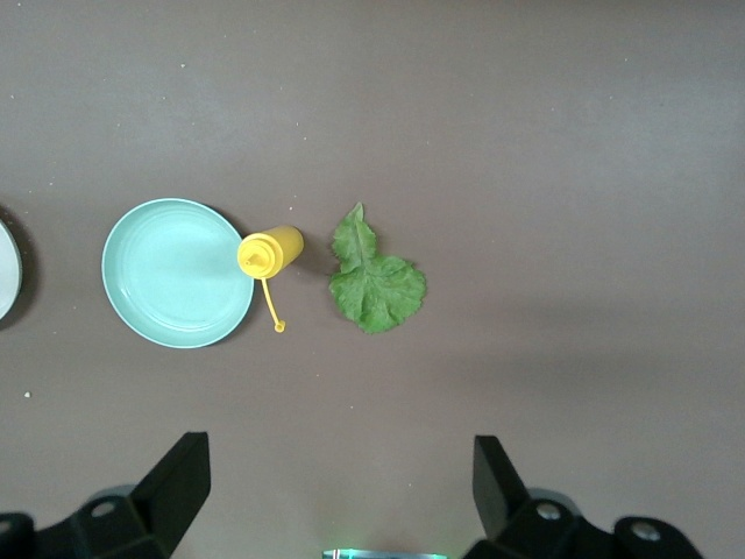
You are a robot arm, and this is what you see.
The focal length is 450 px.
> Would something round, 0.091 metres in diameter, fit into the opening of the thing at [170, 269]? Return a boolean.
True
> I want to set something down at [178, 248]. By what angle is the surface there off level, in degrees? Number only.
1
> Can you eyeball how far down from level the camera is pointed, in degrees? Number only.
78
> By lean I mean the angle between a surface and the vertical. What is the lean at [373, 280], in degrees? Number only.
85
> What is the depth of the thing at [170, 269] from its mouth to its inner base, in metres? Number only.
0.018
